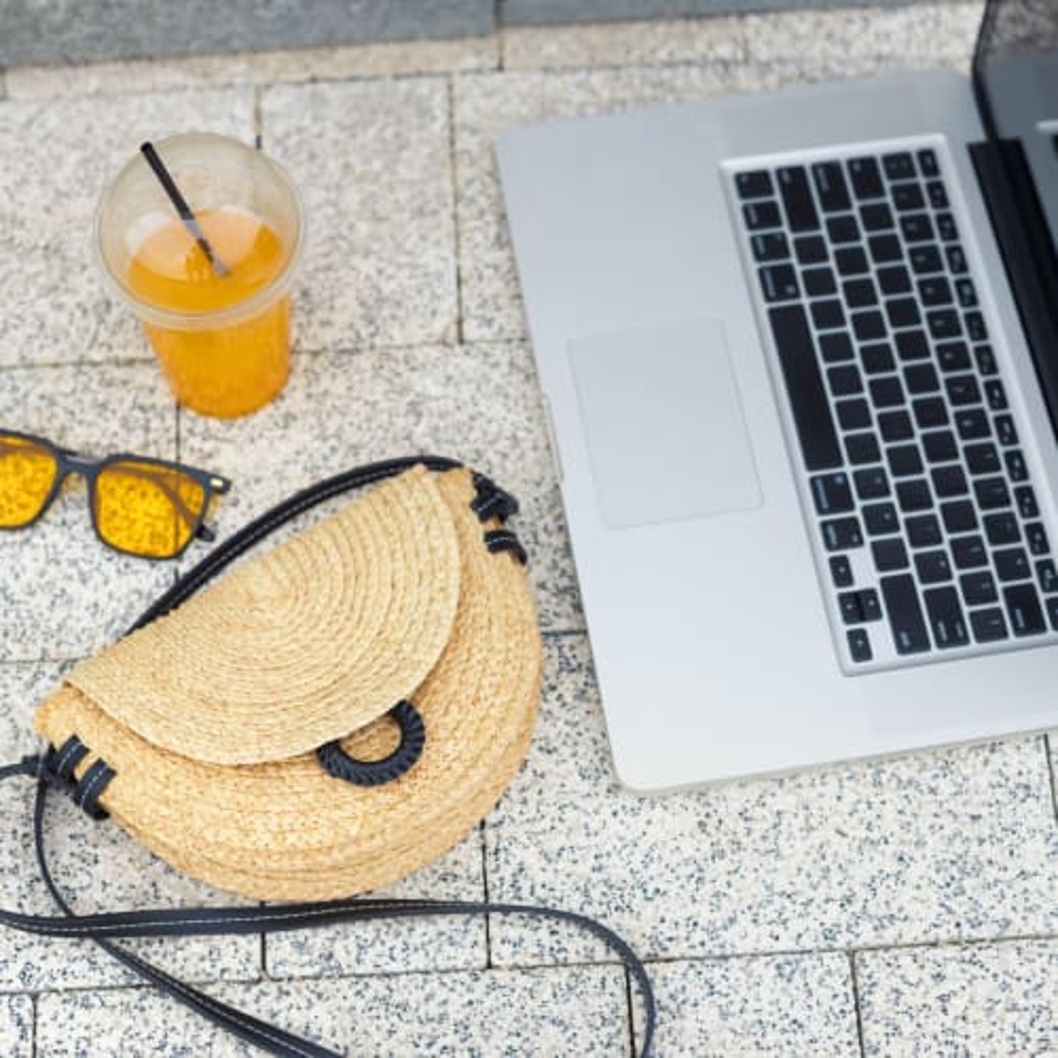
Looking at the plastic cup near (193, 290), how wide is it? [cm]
Around 9.6 cm

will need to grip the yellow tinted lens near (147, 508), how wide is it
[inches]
Around 2.2 in

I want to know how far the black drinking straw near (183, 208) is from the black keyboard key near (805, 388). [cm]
Around 33.1 cm

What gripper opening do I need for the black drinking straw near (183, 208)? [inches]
Around 0.2 in

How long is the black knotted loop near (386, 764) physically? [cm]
Around 4.9 cm

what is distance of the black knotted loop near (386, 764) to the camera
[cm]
Around 119.0 cm

